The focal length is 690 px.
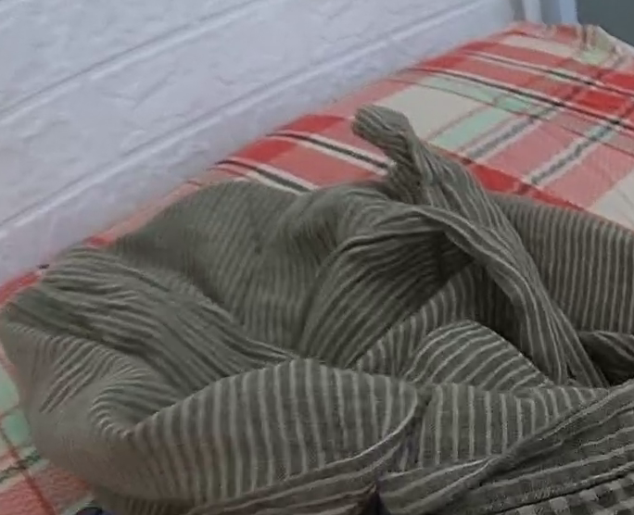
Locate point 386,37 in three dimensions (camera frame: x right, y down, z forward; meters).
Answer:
(0.070, -0.215, 0.650)

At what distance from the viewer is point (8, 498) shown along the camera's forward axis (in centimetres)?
28.7

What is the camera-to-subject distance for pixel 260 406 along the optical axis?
14.5 centimetres

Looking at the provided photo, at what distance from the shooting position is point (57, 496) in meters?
0.285

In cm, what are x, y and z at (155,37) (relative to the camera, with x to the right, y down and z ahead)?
(-11.9, -17.1, 50.3)

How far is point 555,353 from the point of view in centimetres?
22.8

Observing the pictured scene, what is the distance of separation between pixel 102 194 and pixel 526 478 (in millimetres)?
446

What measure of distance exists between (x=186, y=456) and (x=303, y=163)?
351mm

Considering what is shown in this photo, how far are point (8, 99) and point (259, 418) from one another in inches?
15.40

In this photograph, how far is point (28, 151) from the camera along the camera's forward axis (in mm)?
466

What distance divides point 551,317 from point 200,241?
159mm

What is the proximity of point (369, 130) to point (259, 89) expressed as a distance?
0.900 ft

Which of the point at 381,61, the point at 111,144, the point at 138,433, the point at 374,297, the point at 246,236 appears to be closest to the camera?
the point at 138,433

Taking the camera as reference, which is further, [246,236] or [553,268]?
[246,236]

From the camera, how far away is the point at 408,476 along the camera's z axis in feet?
0.426

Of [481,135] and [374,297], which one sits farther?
[481,135]

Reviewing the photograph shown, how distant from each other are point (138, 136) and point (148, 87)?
0.039 meters

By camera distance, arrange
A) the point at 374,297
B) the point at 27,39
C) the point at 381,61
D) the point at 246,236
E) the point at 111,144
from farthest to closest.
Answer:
the point at 381,61 > the point at 111,144 > the point at 27,39 > the point at 246,236 > the point at 374,297

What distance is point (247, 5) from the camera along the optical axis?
0.545 metres

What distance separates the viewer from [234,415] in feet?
0.475

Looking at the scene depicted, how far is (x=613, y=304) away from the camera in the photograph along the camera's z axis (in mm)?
256

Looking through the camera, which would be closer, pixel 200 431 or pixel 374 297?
pixel 200 431

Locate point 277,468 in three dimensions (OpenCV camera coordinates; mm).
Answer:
(-8, 43, 138)
